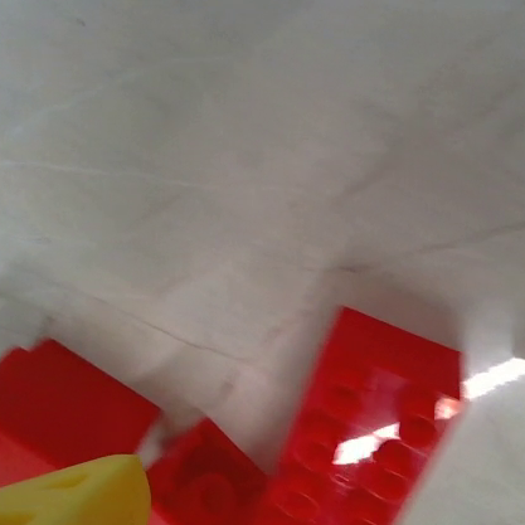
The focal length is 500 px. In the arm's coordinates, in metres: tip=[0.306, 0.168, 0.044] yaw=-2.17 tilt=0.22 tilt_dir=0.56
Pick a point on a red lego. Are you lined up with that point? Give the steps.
Red lego: pixel (387, 382)
Going straight down, the gripper lands at: (359, 430)
Offset right in the image ≈ 0.006 m
Offset up in the image ≈ 0.013 m
Image right, in the arm's axes = (cos(yaw), sin(yaw)) = (cos(-2.17), sin(-2.17)) = (-0.564, -0.826)
Image up, in the arm's axes = (-sin(yaw), cos(yaw)) = (0.826, -0.564)
Move = offset right × image right + offset up × image up = 0.006 × (-0.564, -0.826) + 0.013 × (0.826, -0.564) = (0.007, -0.012) m
Target = tip + move = (0.306, 0.168) + (0.007, -0.012) = (0.313, 0.156) m
Distance to move = √(0.007² + (-0.012)²) = 0.014 m
Lined up (within 0.02 m)? 0.014 < 0.02, so yes
